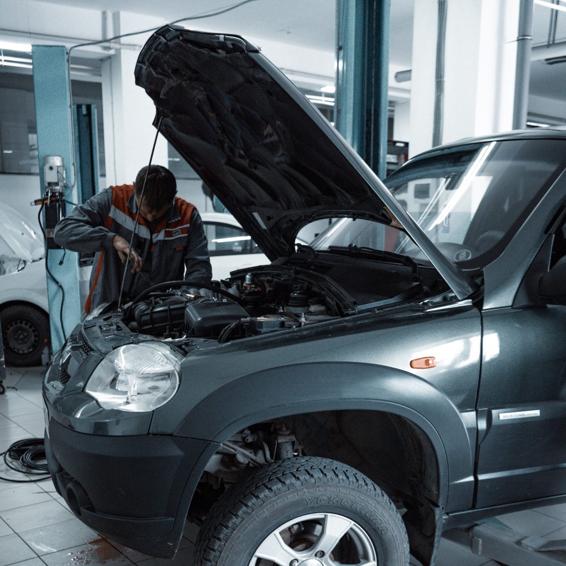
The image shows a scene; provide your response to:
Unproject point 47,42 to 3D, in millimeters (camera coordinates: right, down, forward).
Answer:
(-3743, -3822, 9695)

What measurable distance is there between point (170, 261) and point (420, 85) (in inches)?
123

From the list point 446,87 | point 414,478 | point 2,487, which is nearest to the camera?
point 414,478

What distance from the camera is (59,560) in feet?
8.23

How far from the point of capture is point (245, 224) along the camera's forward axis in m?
3.24

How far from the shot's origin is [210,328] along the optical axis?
2150 mm

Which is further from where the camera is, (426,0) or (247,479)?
(426,0)

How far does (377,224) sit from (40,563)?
1963mm

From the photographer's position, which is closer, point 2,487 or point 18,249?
point 2,487

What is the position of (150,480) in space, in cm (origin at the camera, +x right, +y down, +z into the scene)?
(-36, 53, 164)

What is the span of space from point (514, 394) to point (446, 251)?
2.00 feet

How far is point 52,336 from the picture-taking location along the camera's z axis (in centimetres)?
515

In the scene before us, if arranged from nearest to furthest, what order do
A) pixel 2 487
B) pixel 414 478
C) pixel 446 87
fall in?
pixel 414 478
pixel 2 487
pixel 446 87

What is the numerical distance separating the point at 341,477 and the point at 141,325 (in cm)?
108

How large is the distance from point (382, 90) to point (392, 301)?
8.27 ft

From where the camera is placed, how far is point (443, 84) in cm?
525

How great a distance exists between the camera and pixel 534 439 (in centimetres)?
198

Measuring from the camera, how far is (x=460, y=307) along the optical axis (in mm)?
1960

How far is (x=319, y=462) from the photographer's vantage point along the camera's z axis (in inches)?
72.3

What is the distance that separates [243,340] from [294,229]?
48.3 inches

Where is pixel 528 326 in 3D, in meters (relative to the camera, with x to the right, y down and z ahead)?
(0.79, 0.14, 1.96)

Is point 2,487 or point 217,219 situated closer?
point 2,487

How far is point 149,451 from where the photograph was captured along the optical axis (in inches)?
64.1
